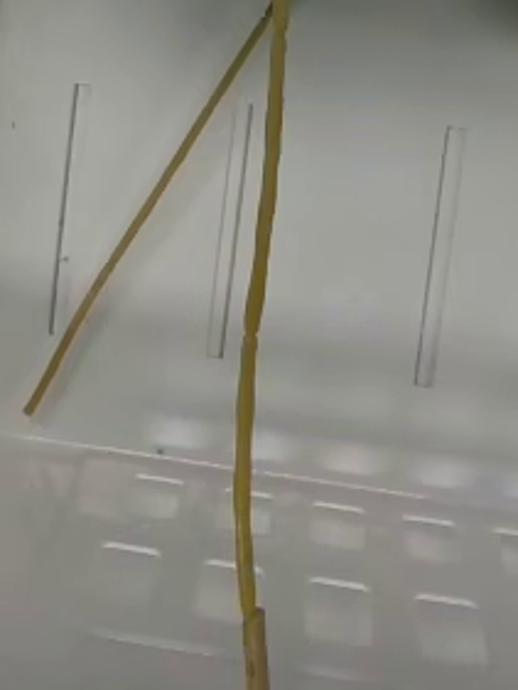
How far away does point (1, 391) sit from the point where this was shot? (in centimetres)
28.8 cm
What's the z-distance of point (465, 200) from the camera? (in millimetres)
270 mm
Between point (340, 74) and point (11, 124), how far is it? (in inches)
3.8 in
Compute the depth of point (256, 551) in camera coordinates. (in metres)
0.251 m
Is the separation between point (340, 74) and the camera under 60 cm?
Yep
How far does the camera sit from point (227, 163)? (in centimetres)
27.2 cm
